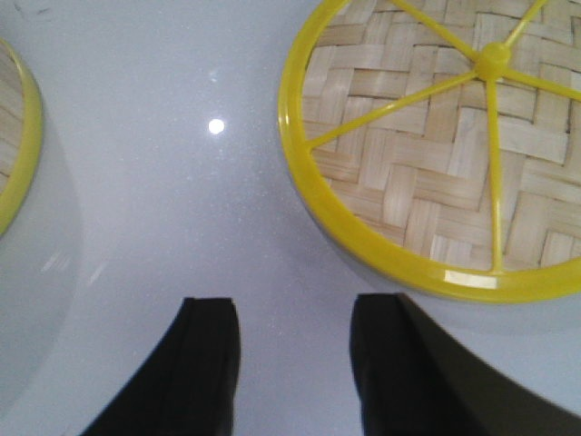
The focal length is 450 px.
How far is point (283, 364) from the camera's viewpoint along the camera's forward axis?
230 mm

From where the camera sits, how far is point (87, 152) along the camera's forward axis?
28.3 centimetres

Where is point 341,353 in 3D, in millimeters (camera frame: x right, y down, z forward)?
(28, 74, 228)

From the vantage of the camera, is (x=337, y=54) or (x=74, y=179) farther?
(x=74, y=179)

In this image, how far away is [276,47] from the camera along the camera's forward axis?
291 millimetres

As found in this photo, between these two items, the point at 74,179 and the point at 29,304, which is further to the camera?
the point at 74,179

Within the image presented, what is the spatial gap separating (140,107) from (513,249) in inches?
9.08

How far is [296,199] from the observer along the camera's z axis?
257mm

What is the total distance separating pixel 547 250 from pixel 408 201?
0.218 feet

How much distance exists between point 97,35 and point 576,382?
349 millimetres

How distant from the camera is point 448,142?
0.220 metres

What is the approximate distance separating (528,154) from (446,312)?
86mm

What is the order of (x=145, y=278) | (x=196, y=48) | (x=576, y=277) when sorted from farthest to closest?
(x=196, y=48) → (x=145, y=278) → (x=576, y=277)

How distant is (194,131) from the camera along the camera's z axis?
27.9 cm

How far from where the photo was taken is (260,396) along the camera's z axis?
0.226 meters

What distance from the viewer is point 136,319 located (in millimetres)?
246

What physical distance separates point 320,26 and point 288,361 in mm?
191

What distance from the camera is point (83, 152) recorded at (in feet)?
0.928

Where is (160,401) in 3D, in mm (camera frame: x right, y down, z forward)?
(-21, 32, 75)

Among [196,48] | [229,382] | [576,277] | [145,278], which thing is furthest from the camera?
[196,48]

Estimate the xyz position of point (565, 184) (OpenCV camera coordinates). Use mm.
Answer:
(130, -11, 211)

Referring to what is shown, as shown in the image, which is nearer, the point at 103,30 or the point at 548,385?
the point at 548,385

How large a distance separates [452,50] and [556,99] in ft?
0.181
